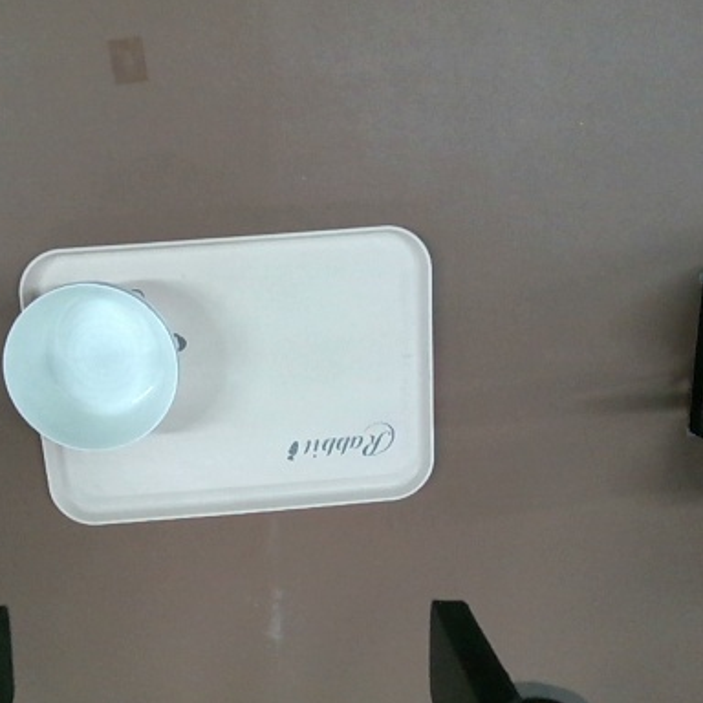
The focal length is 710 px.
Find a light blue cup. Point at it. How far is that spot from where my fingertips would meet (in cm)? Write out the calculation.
Where the fingertips would meet: pixel (224, 616), depth ≈ 16.4 cm
Light blue cup: pixel (90, 354), depth ≈ 52.3 cm
Ahead = object depth − fingertip depth = 52.3 − 16.4 = 35.9 cm
Right of the fingertips ≈ -12.1 cm
Down from the fingertips ≈ -5.8 cm
Straight-line distance = √(ahead² + right² + down²) = √(35.9² + (-12.1)² + (-5.8)²) = 38.3 cm
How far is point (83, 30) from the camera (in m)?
0.488
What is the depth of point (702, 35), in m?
0.510
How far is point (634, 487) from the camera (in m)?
0.593
